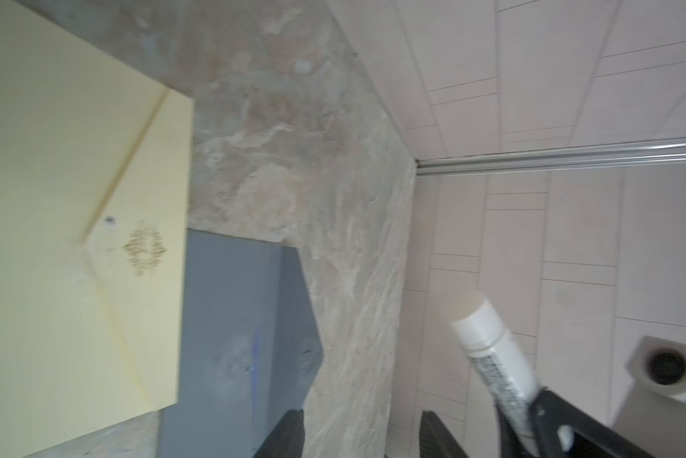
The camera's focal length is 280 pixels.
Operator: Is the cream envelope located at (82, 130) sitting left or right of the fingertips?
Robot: The cream envelope located at (82, 130)? left.
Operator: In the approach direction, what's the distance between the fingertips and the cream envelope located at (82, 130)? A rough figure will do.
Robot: The cream envelope located at (82, 130): 12 centimetres.
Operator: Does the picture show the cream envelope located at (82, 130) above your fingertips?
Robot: Yes.
